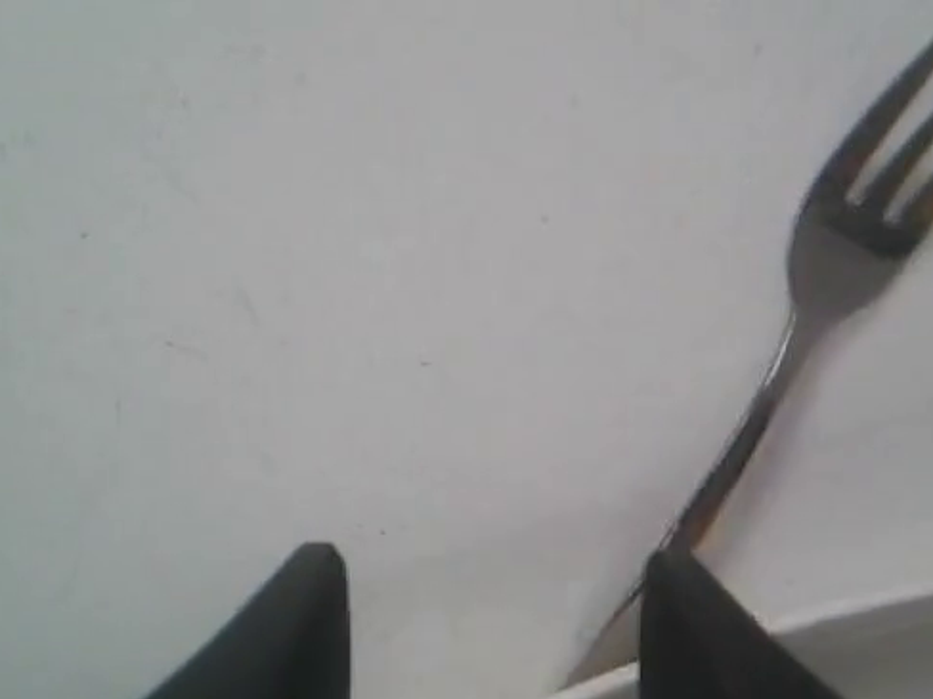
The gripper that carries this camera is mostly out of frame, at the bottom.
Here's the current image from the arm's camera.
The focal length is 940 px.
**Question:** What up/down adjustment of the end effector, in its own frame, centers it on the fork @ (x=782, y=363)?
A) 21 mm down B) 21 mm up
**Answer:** B

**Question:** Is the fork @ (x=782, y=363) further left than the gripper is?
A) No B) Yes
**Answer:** A

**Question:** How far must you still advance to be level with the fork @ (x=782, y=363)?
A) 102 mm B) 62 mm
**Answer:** B

